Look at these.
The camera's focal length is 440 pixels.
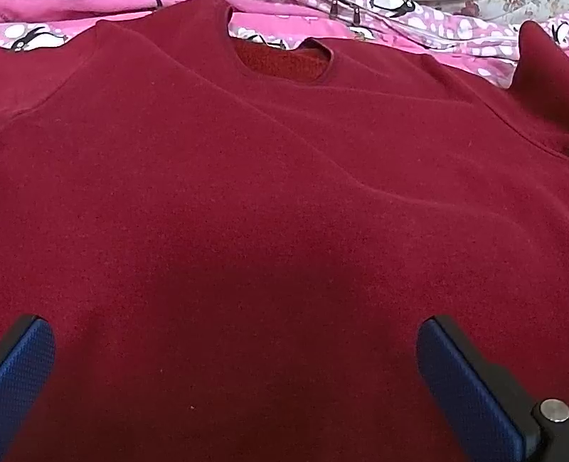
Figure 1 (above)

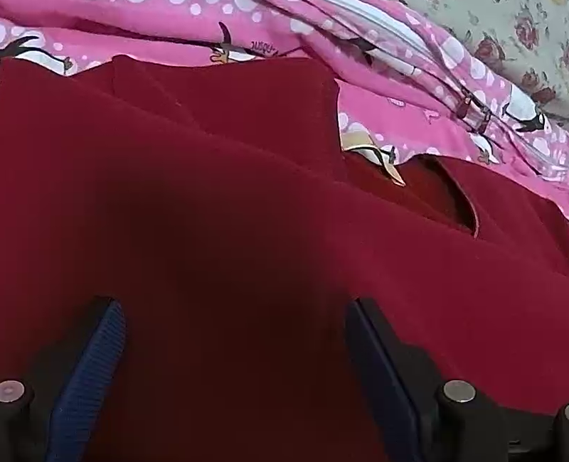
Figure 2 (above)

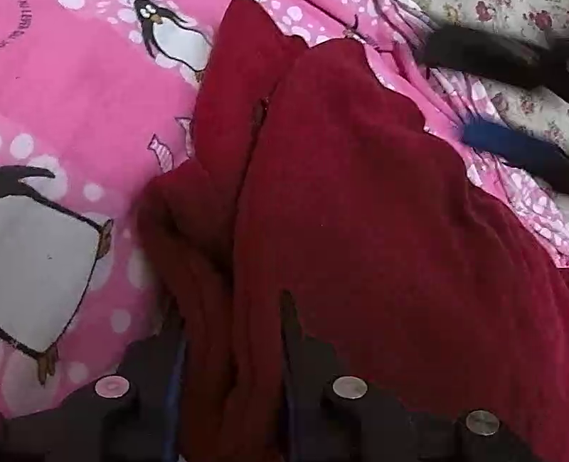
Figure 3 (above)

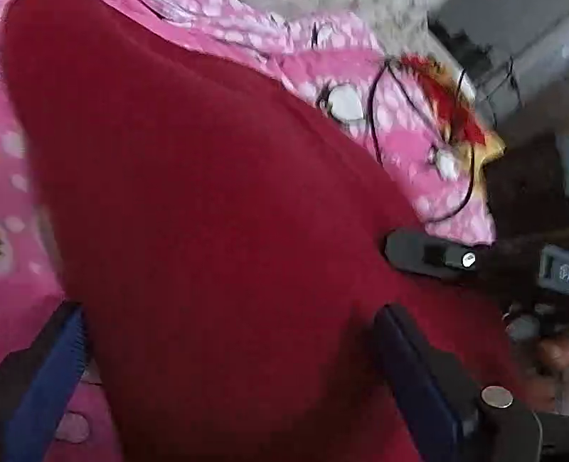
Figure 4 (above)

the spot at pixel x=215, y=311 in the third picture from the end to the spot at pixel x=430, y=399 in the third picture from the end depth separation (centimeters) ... 4.2
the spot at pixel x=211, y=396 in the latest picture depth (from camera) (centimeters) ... 10.5
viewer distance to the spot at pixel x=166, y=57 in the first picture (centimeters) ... 25.8
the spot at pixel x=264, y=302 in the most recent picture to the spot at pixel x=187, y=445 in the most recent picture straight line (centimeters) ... 4.3
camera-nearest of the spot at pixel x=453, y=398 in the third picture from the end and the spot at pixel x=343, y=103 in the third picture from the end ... spot at pixel x=453, y=398 in the third picture from the end
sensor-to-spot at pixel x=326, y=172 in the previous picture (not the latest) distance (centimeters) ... 18.8
